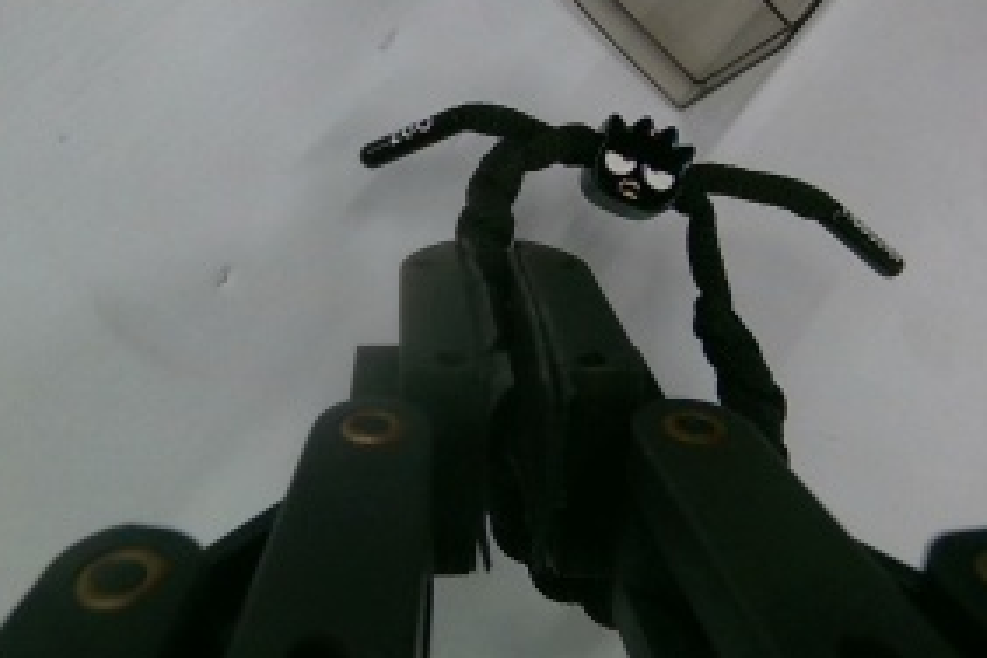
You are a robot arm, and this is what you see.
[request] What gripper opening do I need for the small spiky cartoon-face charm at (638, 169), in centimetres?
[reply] Maybe 1.2 centimetres.
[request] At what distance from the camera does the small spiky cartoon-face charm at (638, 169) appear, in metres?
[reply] It's 0.106 metres away.
